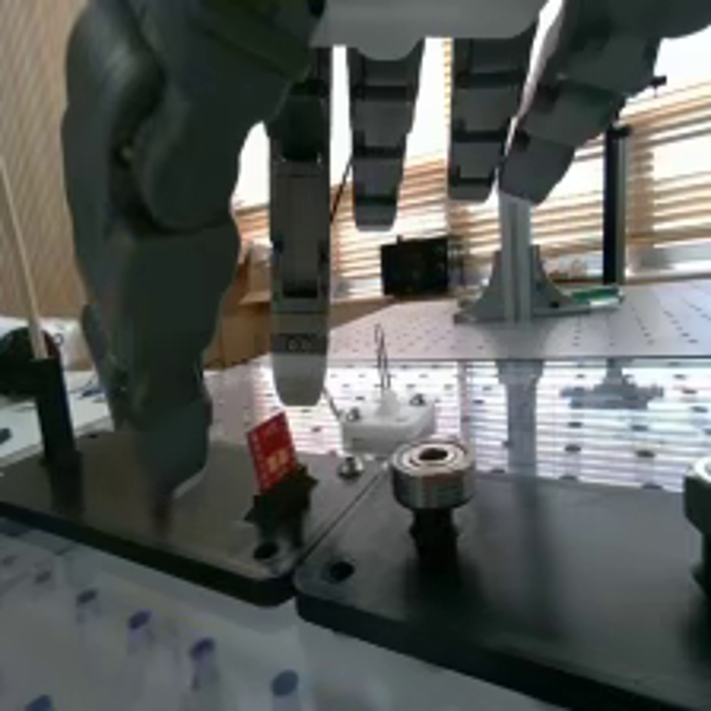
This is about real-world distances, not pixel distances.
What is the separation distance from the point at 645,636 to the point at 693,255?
241.6 centimetres

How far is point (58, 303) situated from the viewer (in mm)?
2371

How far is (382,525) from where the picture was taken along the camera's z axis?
0.437ft

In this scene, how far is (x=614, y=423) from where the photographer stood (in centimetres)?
19.5

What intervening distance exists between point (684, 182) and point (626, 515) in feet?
7.833

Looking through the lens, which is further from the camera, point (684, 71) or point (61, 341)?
point (684, 71)

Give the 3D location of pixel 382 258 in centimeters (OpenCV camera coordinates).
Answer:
(13.8, -44.4, 268.8)

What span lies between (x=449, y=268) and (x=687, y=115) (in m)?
1.185

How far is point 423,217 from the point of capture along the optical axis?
8.736 feet

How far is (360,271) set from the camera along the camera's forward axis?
2951 mm

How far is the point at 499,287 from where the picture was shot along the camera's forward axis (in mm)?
488

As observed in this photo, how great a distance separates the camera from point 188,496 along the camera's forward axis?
6.56 inches

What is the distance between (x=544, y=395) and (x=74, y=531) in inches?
8.98

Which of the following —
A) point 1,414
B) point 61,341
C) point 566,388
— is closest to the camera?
point 566,388

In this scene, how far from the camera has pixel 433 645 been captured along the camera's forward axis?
9.4 centimetres

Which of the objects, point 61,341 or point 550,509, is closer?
point 550,509

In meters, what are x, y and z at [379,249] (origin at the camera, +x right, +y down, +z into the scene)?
(0.125, -0.518, 2.850)

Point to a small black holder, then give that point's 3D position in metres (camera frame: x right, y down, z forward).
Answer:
(284, 503), at (-0.026, 0.039, 0.150)
